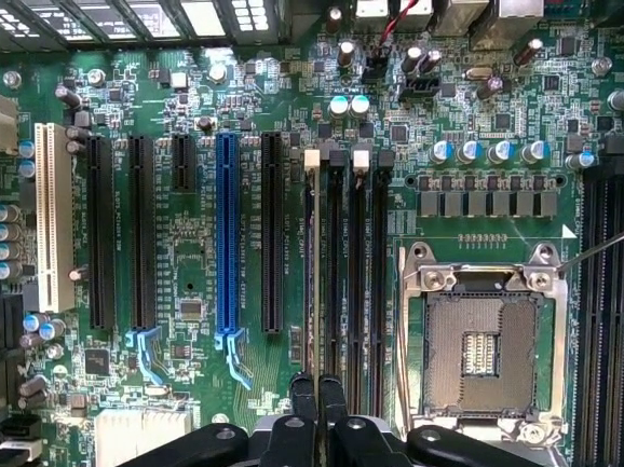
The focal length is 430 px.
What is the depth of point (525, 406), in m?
0.193
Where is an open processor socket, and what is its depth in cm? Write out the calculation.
Pixel: (478, 349)
Opposite edges: (398, 342), (565, 345)
Span in pixels = √((565 - 398)² + (345 - 342)²) = 167 px
Real span ≈ 7.6 cm
Depth = focal length · real span / span in pixels = 430 · 7.6 / 167 = 19.6 cm
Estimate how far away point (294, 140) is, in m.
0.195
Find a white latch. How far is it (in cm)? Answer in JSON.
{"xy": [312, 161], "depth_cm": 17.8}
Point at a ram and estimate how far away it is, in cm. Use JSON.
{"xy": [312, 270], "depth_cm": 19.5}
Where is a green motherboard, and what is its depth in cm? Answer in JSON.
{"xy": [192, 249], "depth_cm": 20.2}
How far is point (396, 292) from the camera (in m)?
0.194
